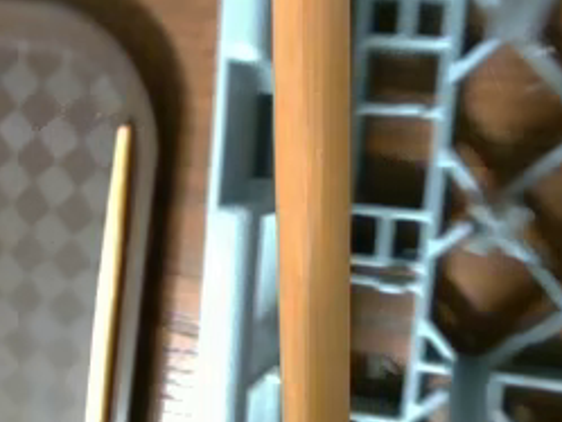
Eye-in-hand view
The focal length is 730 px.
**Question:** Estimate the depth separation of the point at (50, 100) relative to the point at (294, 75).
**Answer:** That's about 0.190 m.

**Question:** Can you tell how much farther the camera is from the point at (190, 384) than from the point at (217, 233)?
**Answer:** About 0.112 m further away.

**Question:** Compute the depth of the point at (123, 289) in camera coordinates.
**Answer:** That's 0.267 m.

